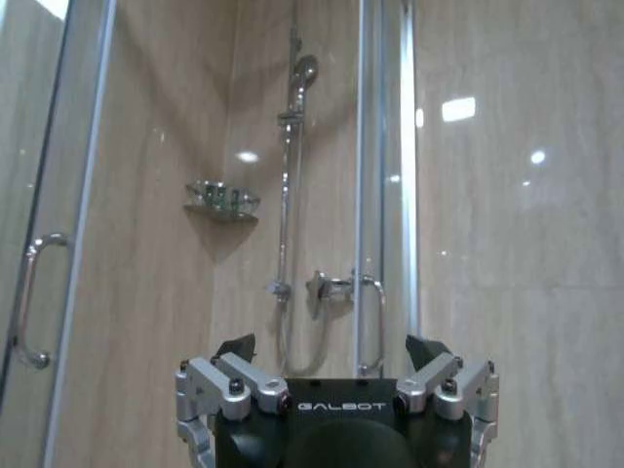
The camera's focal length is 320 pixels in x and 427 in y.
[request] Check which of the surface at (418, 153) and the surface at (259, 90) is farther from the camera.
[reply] The surface at (259, 90)
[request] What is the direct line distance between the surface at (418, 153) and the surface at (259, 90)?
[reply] 793mm
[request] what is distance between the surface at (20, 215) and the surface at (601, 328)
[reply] 1544mm
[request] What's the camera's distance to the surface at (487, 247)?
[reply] 1011mm
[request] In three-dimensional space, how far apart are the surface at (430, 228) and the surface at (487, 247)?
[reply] 181mm
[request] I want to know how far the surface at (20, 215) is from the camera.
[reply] 797mm
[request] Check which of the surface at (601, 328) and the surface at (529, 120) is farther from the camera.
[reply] The surface at (529, 120)
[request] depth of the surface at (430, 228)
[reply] 1091mm
